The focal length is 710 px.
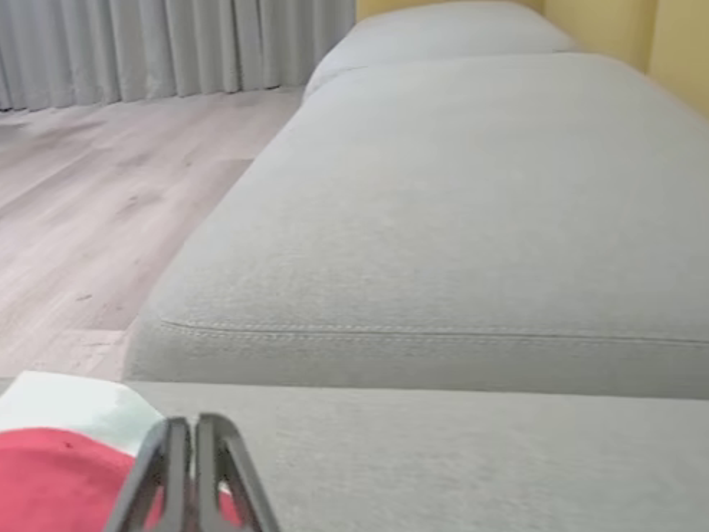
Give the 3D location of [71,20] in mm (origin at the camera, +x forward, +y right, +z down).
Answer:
(3528, -1399, -1233)

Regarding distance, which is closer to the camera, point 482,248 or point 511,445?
point 511,445

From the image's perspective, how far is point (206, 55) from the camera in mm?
3557

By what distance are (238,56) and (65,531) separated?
3.602m

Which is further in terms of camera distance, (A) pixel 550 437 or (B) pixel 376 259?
(B) pixel 376 259

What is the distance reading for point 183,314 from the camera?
0.524 m

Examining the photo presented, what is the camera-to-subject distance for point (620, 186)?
2.129ft

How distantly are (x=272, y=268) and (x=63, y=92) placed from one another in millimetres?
3542

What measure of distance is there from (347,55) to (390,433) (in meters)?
1.606

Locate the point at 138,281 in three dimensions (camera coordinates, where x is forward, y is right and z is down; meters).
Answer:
(1.434, -0.441, 0.024)

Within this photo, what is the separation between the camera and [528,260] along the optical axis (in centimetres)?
53.6

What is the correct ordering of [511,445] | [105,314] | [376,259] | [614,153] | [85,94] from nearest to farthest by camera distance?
[511,445] → [376,259] → [614,153] → [105,314] → [85,94]

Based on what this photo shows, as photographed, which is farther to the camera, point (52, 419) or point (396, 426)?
point (396, 426)

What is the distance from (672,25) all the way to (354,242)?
3.111ft

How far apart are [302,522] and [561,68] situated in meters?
1.099

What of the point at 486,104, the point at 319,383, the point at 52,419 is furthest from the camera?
the point at 486,104

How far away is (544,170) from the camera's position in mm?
684

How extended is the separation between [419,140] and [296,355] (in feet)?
1.259

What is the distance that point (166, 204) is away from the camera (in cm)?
191.2

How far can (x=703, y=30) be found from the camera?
115.7 centimetres

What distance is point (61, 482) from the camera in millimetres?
151

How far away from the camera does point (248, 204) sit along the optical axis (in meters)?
0.694

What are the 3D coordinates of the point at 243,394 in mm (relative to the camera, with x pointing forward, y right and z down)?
(358, -55, 65)
